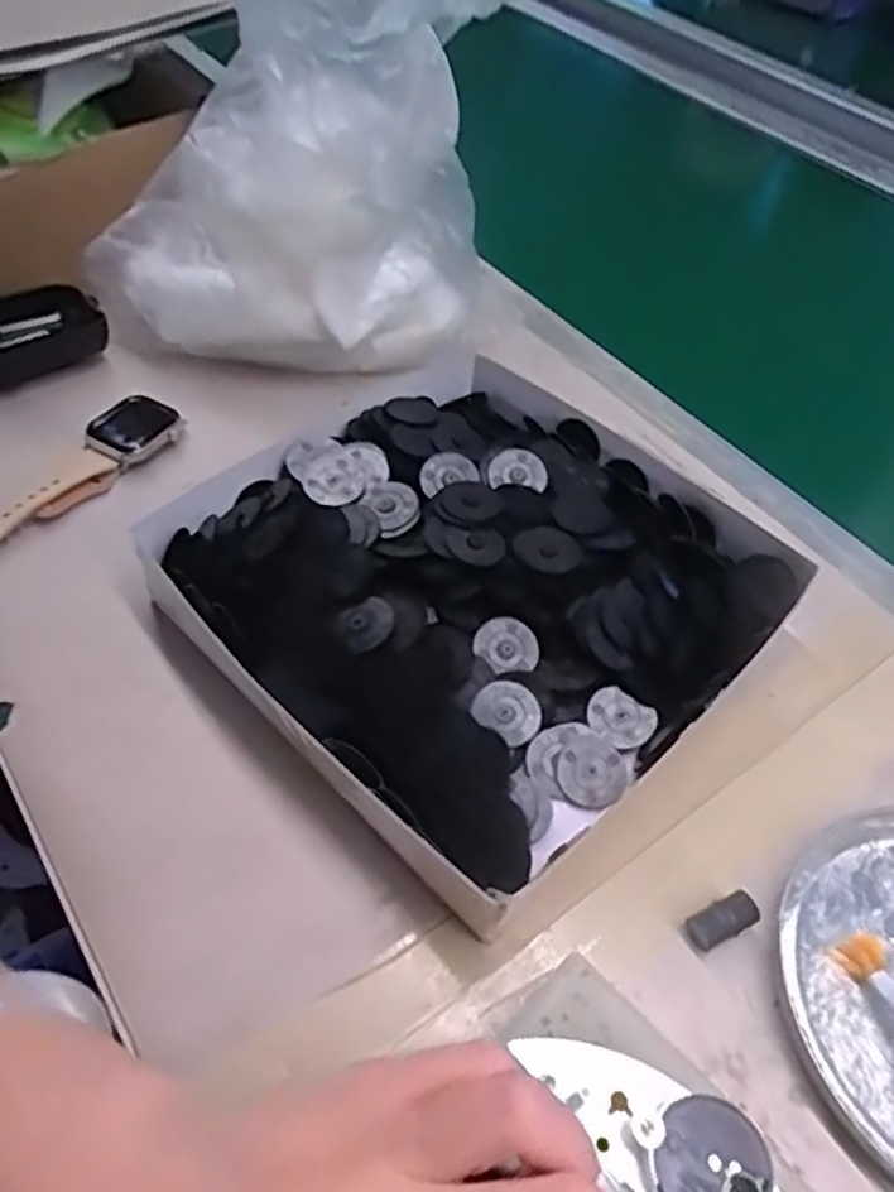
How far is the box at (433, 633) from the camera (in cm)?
35.0
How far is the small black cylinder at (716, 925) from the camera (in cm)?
28.0
